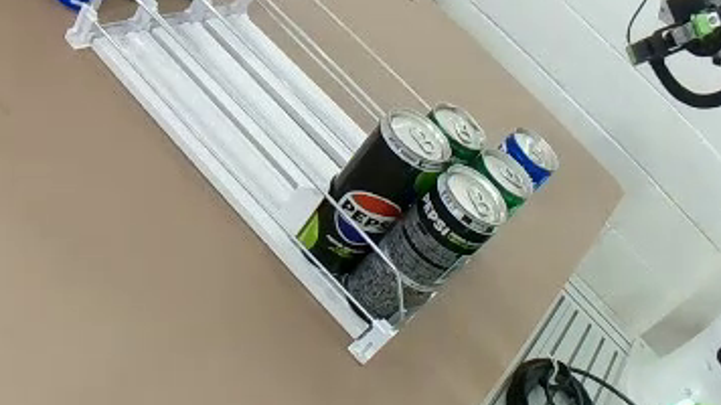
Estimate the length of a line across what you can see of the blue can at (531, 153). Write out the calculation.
Actual size ≈ 4.9 cm
Edges: (515, 132), (550, 177)
Size in the image = √((550 - 515)² + (177 - 132)²) = 57 px
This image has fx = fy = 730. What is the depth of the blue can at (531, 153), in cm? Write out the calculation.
Distance = focal length × actual size / size in the image = 730 × 4.9 / 57 = 62.8 cm
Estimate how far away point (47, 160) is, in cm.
49.6
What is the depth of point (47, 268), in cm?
43.9
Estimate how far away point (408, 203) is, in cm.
51.8
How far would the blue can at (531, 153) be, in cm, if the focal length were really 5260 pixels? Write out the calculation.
Distance = focal length × actual size / size in the image = 5260 × 4.9 / 57 = 452.2 cm
